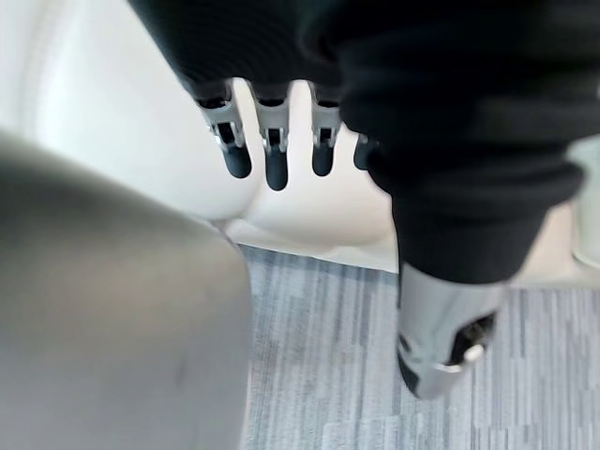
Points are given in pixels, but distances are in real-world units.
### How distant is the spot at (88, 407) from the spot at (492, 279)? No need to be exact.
About 12 cm.

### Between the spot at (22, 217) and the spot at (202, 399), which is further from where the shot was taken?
The spot at (202, 399).

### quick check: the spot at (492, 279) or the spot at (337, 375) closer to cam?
The spot at (492, 279).

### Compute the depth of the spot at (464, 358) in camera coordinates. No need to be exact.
About 8 cm.

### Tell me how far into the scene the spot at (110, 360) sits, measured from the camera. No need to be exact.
About 9 cm.

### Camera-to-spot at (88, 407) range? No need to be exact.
About 8 cm.

